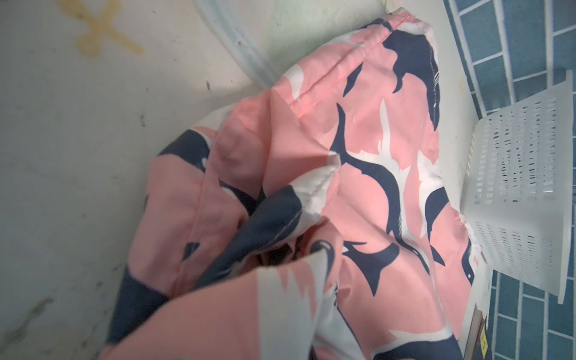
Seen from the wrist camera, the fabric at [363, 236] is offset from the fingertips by 6 cm right.
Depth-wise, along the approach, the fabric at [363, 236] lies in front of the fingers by 5 cm.
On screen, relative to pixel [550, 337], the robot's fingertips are higher.
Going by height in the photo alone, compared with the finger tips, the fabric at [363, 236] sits higher.
